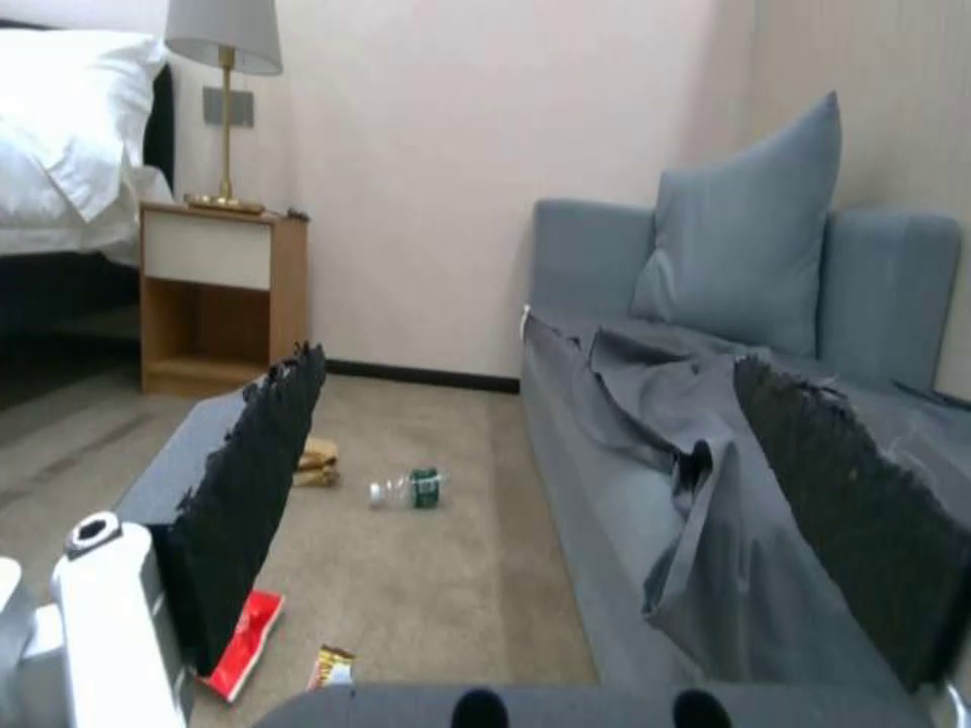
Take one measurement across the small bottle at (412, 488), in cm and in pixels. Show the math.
Physical span ~ 15.4 cm
Opposite edges: (369, 488), (440, 488)
Span in pixels = 440 - 369 = 71 px
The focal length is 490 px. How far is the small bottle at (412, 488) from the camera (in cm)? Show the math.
Depth = focal length * physical span / span in pixels = 490 * 15.4 / 71 = 106.3 cm
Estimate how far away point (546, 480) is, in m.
1.054
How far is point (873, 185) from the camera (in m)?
1.179
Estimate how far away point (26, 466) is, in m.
1.042
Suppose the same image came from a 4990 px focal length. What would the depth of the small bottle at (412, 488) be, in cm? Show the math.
Depth = focal length * physical span / span in pixels = 4990 * 15.4 / 71 = 1082.3 cm
